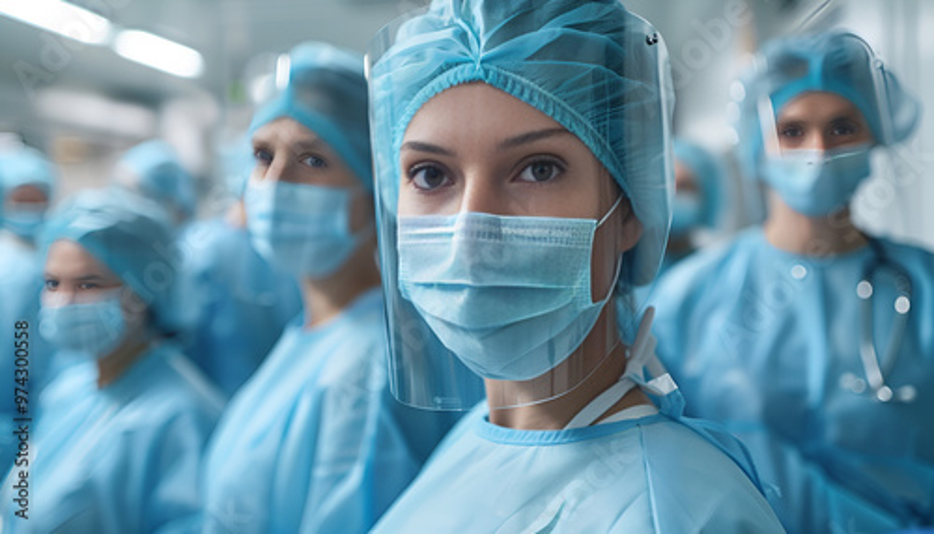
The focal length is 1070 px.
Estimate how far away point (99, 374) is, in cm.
193.9
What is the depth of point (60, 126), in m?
2.12
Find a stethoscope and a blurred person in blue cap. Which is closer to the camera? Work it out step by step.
Stethoscope: pixel (895, 337), depth: about 182.7 cm
Blurred person in blue cap: pixel (232, 288), depth: about 234.6 cm
Depths: 182.7 < 234.6
Closer: stethoscope
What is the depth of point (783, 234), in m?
1.93
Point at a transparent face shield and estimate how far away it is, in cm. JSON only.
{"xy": [820, 118], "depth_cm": 161.3}
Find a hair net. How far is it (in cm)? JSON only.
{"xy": [830, 77], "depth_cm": 160.1}
